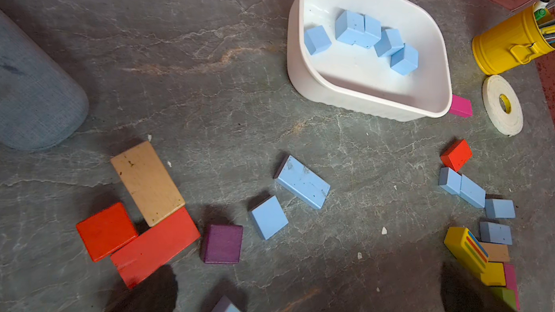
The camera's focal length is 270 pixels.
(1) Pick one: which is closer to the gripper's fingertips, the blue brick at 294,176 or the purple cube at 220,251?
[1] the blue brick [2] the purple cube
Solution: 2
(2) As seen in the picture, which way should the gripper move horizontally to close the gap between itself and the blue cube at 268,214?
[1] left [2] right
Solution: 1
